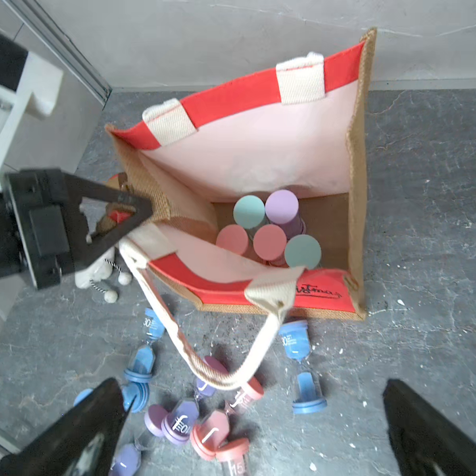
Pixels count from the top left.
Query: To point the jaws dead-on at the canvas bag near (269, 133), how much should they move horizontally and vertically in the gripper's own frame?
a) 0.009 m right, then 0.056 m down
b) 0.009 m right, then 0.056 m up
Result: b) 0.009 m right, then 0.056 m up
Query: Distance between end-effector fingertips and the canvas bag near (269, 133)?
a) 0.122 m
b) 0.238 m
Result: b) 0.238 m
